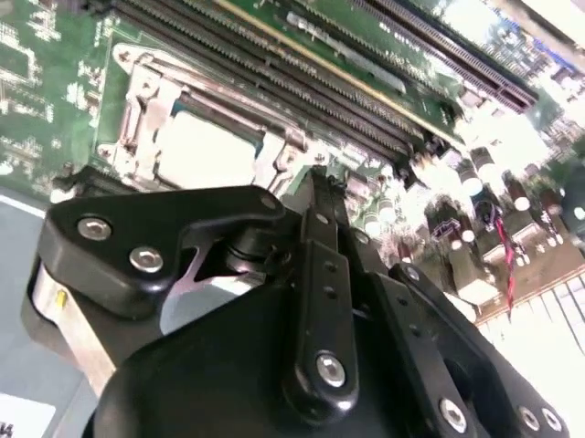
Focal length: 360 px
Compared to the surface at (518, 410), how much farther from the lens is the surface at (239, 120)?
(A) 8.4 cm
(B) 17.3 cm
(A)
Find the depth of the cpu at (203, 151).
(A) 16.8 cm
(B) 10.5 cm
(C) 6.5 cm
(A)
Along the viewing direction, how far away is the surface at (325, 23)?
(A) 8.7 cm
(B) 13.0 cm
(B)
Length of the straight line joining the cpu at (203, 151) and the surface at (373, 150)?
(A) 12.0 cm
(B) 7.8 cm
(B)
